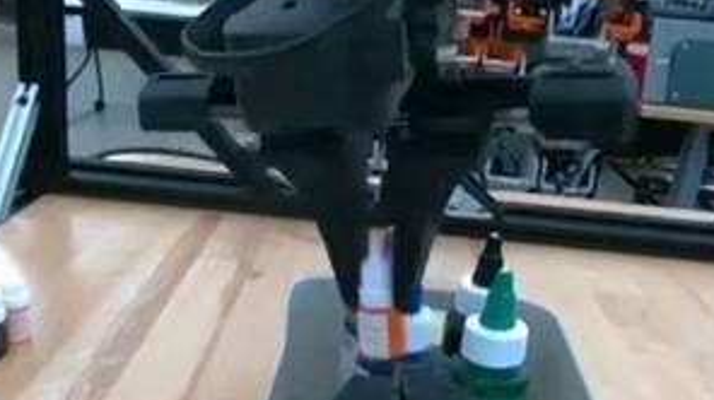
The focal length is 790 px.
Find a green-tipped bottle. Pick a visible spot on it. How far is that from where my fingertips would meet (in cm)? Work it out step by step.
Where the fingertips would meet: at (393, 395), depth: about 10.9 cm
Green-tipped bottle: at (493, 350), depth: about 33.3 cm
Ahead = object depth - fingertip depth = 33.3 - 10.9 = 22.4 cm
Right of the fingertips: about 6.4 cm
Down from the fingertips: about 1.9 cm
Distance = sqrt(ahead^2 + right^2 + down^2) = sqrt(22.4^2 + 6.4^2 + 1.9^2) = 23.4 cm
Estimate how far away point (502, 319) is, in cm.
33.5
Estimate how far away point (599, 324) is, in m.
0.591
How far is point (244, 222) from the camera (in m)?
0.743
